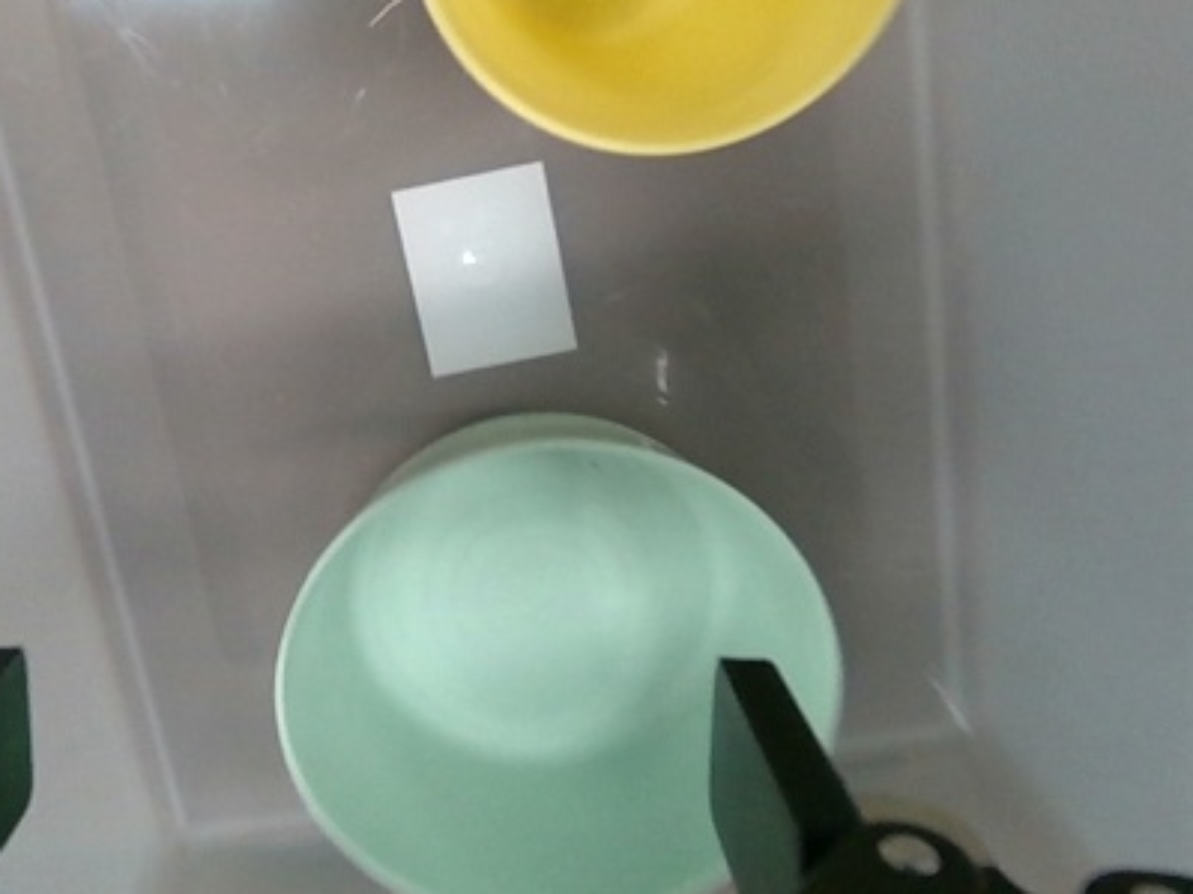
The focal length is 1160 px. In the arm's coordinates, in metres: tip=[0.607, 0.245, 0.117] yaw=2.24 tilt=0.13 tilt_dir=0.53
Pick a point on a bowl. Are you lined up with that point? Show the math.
Bowl: pixel (503, 644)
Spot straight below the gripper: (414, 432)
Offset right in the picture ~ 0.021 m
Offset up in the picture ~ -0.057 m
Picture right, in the arm's axes = (cos(yaw), sin(yaw)) = (cos(2.24), sin(2.24)) = (-0.620, 0.784)
Picture up, in the arm's axes = (-sin(yaw), cos(yaw)) = (-0.784, -0.620)
Move = offset right * picture right + offset up * picture up = 0.021 * (-0.620, 0.784) + (-0.057) * (-0.784, -0.620) = (0.032, 0.052) m
New position = tip + move = (0.607, 0.245) + (0.032, 0.052) = (0.639, 0.297) m
Distance to move = sqrt(0.032**2 + 0.052**2) = 0.061 m
Lined up (within 0.02 m)? 0.061 >= 0.02, so no
